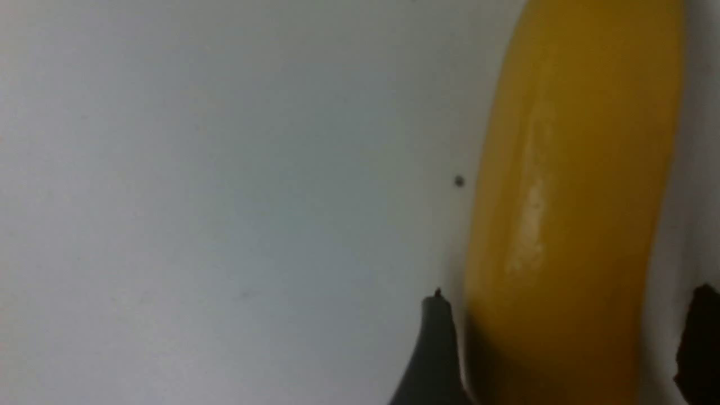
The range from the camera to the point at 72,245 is 0.134 metres.
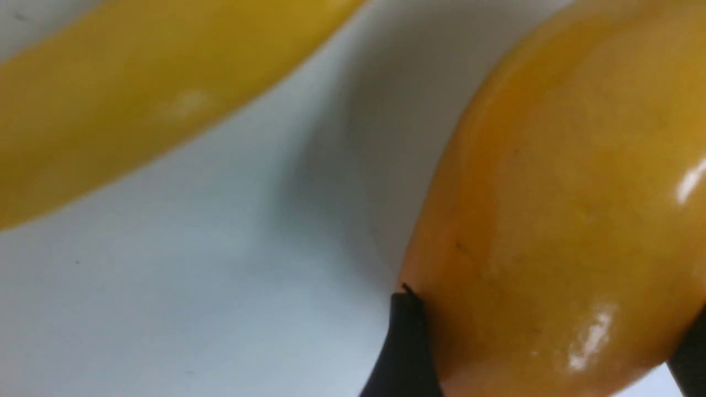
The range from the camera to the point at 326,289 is 0.159 metres.
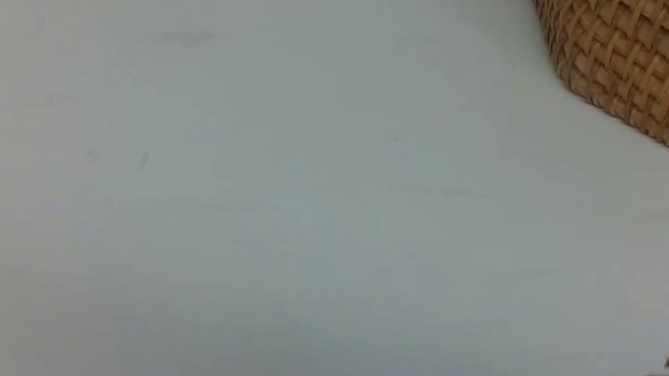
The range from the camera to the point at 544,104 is 0.327 metres.
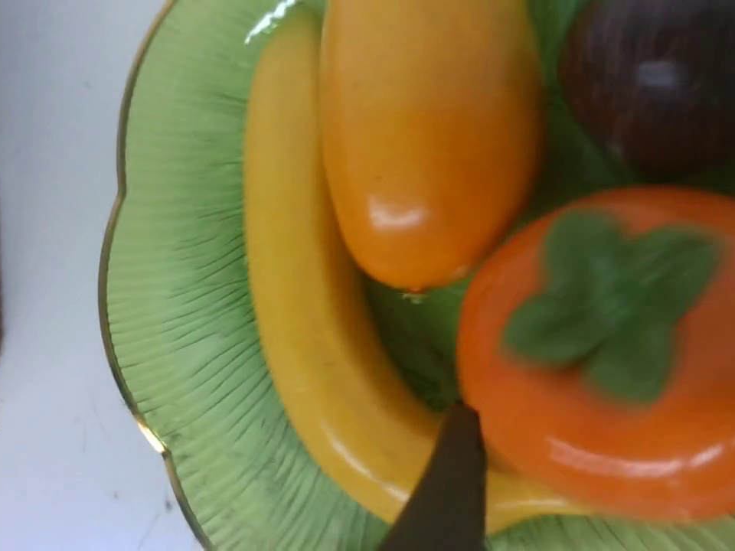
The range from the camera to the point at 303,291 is 0.220 metres.
